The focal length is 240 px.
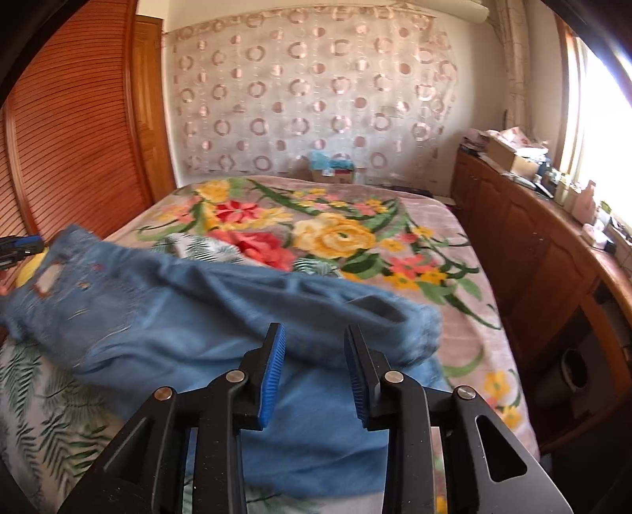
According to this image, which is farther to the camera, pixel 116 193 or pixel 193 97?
pixel 193 97

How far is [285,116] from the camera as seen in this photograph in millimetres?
1529

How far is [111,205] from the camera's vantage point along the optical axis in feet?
2.58

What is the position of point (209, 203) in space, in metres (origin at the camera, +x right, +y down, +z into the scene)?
(-0.486, -0.304, 1.021)

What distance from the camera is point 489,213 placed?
1.16m

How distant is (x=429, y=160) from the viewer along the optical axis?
1566 mm

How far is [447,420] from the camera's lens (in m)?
0.06

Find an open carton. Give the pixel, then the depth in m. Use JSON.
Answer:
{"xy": [510, 156], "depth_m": 0.927}

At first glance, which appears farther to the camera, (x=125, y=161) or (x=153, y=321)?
(x=125, y=161)

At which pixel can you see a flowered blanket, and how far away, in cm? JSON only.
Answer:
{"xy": [356, 237], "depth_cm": 86.2}

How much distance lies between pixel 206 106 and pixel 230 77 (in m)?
0.31

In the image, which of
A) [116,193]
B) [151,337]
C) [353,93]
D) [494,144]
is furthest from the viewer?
[353,93]

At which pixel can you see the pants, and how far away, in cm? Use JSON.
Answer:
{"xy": [221, 316], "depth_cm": 24.2}

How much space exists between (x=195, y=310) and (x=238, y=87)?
6.058 feet

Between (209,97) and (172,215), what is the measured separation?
122.7 centimetres

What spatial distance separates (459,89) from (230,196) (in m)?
1.76

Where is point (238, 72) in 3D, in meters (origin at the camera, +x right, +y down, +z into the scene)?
(-0.563, -1.451, 1.293)

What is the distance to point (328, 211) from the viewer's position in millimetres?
1011

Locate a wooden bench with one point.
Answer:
(525, 245)

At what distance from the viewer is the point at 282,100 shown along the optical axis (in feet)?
4.75

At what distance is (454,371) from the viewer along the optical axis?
0.46 meters
